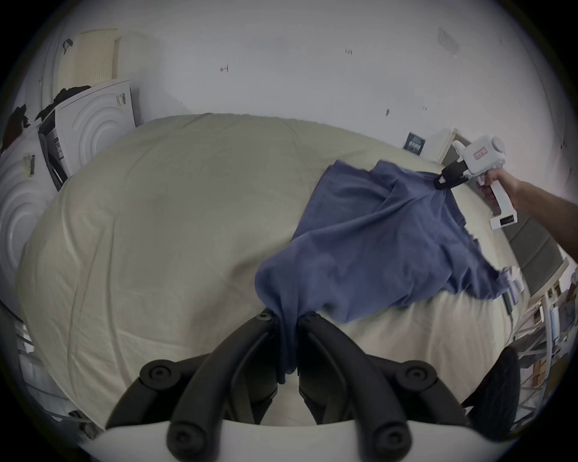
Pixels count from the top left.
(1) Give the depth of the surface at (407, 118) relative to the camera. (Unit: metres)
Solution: 0.76 metres.
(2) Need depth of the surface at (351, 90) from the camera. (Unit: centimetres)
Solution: 69 centimetres.
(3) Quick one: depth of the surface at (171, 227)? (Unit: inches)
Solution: 9 inches.
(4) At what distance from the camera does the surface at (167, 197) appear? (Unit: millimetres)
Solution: 258 millimetres.
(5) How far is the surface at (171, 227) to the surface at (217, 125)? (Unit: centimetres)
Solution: 53 centimetres.
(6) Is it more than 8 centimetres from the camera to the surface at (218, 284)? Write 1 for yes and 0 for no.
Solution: 1
